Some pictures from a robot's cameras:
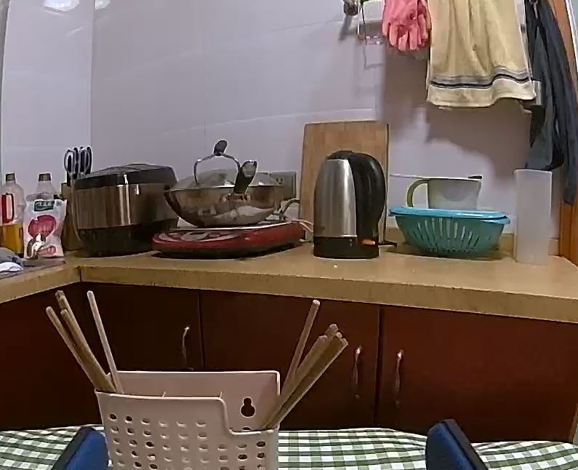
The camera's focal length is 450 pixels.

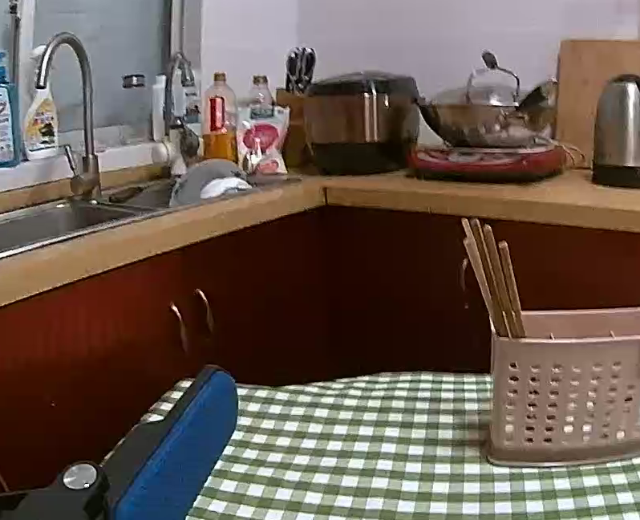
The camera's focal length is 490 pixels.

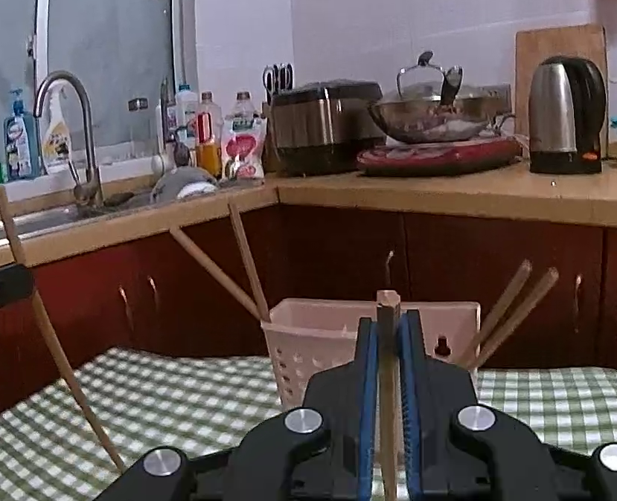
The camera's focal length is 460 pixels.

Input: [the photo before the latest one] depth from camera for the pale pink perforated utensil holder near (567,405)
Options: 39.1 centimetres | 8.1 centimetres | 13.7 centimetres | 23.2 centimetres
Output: 39.1 centimetres
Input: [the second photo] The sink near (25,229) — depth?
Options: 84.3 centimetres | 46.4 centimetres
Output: 84.3 centimetres
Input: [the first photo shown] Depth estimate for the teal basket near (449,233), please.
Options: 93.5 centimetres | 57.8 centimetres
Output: 93.5 centimetres
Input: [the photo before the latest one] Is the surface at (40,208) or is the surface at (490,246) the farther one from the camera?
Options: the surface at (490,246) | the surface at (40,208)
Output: the surface at (40,208)
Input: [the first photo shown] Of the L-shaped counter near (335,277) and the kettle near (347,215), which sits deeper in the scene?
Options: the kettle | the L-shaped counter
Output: the kettle
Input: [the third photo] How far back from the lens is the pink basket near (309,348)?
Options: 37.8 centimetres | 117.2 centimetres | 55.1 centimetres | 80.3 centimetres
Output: 37.8 centimetres
